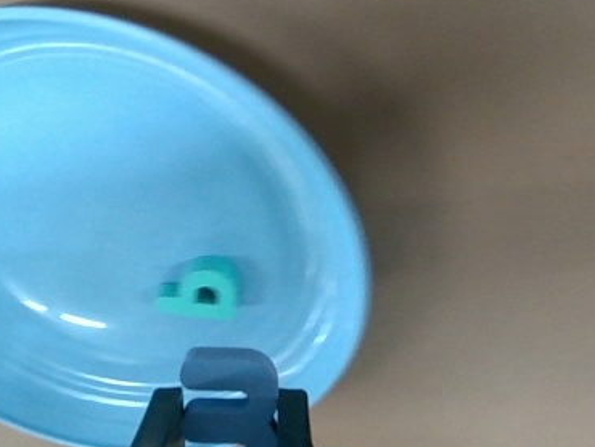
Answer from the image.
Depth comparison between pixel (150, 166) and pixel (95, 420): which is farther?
Pixel (95, 420)

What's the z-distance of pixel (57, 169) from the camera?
Around 21.8 centimetres

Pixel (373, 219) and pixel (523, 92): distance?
Around 6.6 centimetres

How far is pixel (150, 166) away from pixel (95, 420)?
Around 12.9 centimetres

